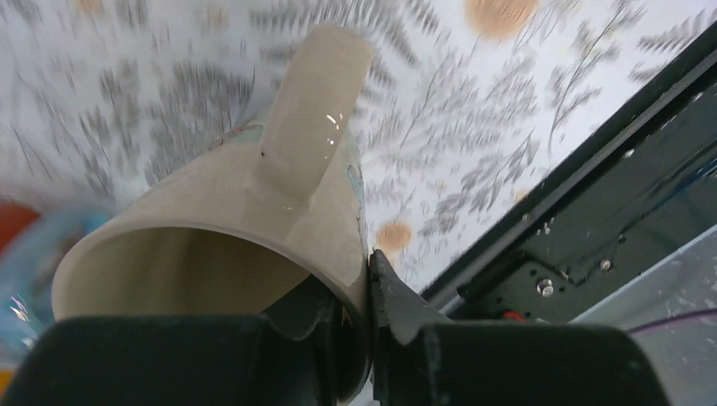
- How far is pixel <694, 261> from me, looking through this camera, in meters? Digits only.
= 0.322
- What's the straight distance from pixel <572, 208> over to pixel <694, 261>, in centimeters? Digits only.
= 14.5
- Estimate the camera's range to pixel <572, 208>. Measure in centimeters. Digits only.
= 28.4
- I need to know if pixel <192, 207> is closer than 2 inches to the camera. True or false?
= false
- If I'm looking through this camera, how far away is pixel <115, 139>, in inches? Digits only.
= 9.3
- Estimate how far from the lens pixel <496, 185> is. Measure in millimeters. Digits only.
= 270
